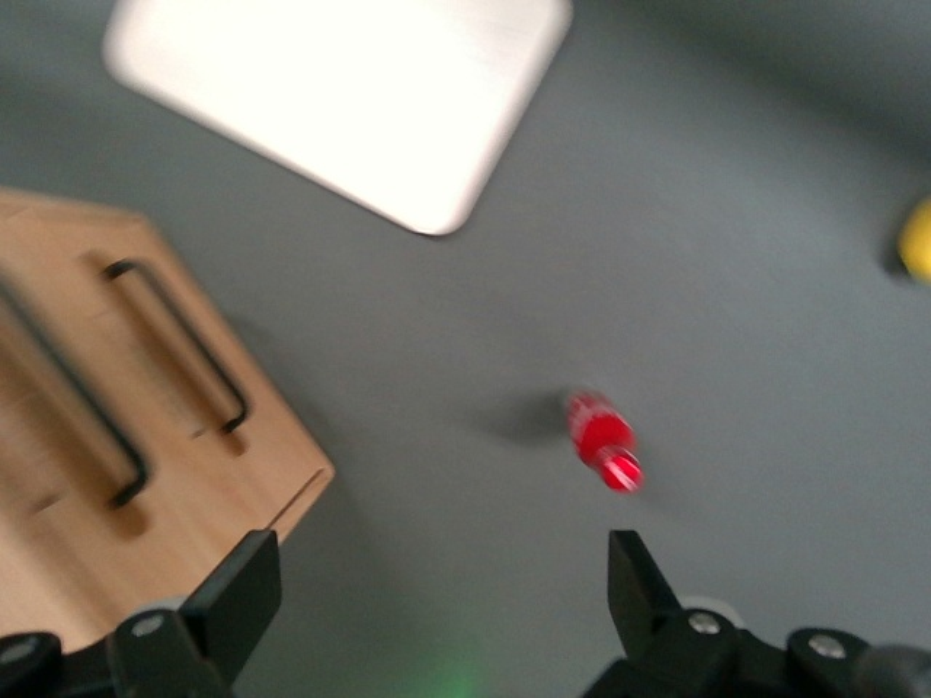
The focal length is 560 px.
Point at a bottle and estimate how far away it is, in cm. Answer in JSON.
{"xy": [602, 435], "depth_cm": 48.8}
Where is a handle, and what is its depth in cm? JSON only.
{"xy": [127, 265], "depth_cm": 47.5}
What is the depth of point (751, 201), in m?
0.557
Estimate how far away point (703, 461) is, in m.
0.601
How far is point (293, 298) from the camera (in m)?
0.589
